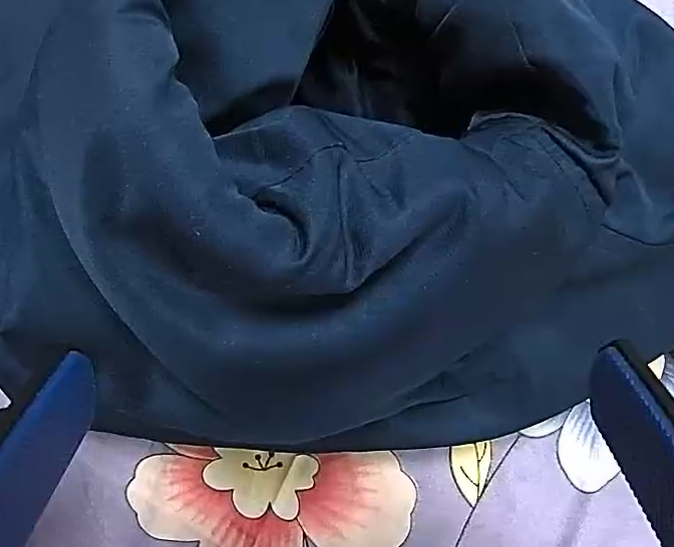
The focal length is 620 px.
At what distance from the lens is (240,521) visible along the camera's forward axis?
362 mm

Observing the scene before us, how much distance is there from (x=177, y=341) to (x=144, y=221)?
39mm

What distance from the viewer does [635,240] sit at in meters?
0.251

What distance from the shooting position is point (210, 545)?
360 mm

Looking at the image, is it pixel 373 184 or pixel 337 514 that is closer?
pixel 373 184

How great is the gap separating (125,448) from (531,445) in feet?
0.828

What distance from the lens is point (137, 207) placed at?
0.156 meters

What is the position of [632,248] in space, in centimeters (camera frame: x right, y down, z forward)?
(13.1, -0.7, 25.4)

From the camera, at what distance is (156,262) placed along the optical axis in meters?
0.165

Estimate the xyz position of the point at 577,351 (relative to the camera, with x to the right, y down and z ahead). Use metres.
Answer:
(0.116, 0.041, 0.286)

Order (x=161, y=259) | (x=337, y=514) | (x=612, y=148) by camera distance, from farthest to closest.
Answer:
(x=337, y=514) → (x=612, y=148) → (x=161, y=259)

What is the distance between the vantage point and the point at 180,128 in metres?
0.151

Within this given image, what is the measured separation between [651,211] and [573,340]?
0.072 m

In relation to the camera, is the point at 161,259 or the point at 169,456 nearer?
the point at 161,259

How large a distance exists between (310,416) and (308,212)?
92 millimetres

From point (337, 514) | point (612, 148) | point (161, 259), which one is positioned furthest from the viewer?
point (337, 514)

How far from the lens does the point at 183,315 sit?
0.174 metres

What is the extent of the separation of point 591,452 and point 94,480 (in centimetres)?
31.6

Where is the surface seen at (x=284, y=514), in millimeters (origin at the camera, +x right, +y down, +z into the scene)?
(-32, 150, 363)

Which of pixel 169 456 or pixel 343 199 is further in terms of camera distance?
pixel 169 456

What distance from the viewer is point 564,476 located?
1.192 ft

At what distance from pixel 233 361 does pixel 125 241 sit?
4.9 cm

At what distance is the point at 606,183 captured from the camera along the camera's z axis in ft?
0.723
